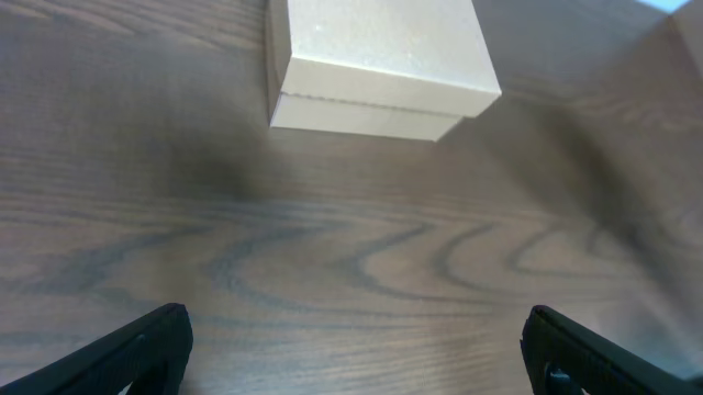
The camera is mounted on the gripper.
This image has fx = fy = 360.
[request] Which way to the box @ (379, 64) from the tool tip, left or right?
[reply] Relative to the gripper, the box @ (379, 64) is on the right.
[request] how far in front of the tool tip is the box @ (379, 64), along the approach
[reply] The along-axis distance from the fingertips to the box @ (379, 64) works out to 22.3 centimeters.
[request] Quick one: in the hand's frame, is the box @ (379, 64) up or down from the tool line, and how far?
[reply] On the wrist cam picture, the box @ (379, 64) is away from where the fingers aim, vertically, by 4.4 centimeters up.
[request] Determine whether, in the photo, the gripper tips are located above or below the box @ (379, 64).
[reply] In the photo, the gripper tips are below the box @ (379, 64).
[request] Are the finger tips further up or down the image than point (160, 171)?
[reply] The finger tips are further down in the image.
